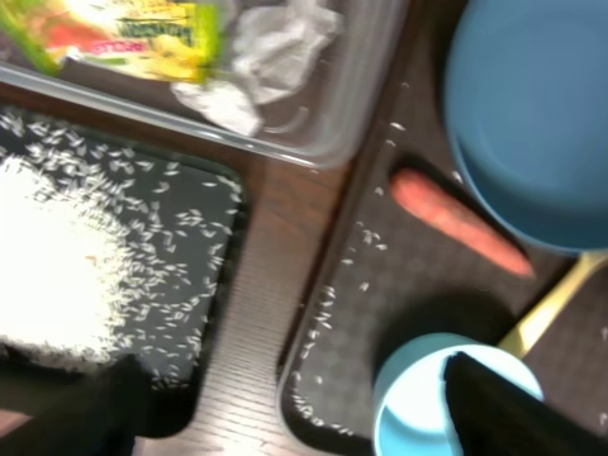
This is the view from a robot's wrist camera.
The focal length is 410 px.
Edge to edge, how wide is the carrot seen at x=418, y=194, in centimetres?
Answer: 2.2
